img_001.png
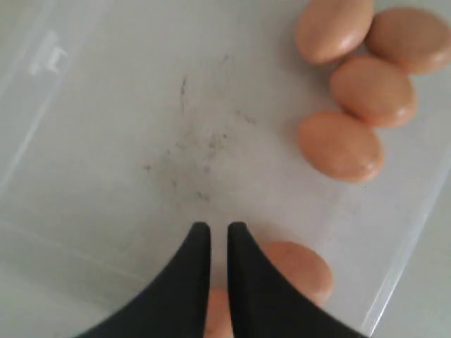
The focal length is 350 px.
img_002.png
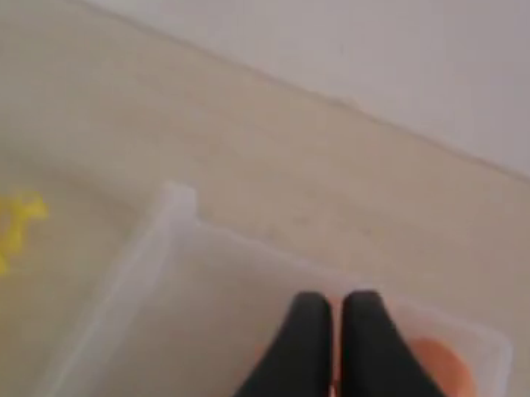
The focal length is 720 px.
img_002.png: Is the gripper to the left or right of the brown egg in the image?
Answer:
left
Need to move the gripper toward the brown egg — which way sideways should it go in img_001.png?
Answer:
right
